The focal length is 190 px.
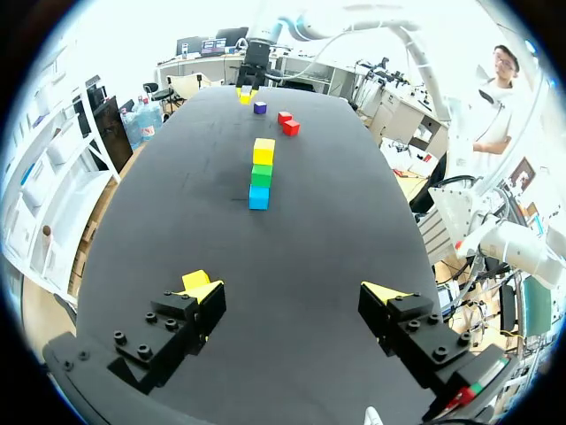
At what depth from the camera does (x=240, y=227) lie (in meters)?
0.29

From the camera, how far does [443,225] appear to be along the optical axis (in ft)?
1.65

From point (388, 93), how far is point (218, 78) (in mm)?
2372

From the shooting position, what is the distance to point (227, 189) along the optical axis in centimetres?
32.5

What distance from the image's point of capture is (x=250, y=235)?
28.3cm

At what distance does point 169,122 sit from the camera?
441 mm

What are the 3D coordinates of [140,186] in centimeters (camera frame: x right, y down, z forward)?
(-31.9, -6.4, 29.4)

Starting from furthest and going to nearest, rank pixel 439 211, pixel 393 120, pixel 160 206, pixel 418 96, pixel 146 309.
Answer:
pixel 418 96 → pixel 393 120 → pixel 439 211 → pixel 160 206 → pixel 146 309

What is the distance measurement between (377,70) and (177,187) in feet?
7.89

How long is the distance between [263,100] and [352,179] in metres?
0.46

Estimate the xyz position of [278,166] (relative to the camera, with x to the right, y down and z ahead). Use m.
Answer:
(-0.028, -0.107, 0.382)

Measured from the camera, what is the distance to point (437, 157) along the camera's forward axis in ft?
6.14

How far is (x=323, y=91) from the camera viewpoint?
2413mm

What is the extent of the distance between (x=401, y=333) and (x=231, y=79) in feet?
10.41

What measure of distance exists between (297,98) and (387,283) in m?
0.71

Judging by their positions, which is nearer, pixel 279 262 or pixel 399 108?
pixel 279 262

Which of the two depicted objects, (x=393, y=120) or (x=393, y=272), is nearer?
(x=393, y=272)

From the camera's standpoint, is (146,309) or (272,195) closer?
(146,309)

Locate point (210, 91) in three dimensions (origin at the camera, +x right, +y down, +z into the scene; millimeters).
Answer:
(-352, -540, 615)

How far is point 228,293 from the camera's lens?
0.742ft

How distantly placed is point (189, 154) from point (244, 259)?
0.28 metres

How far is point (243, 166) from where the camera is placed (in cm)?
36.4

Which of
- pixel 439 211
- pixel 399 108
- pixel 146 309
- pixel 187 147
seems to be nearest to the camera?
pixel 146 309
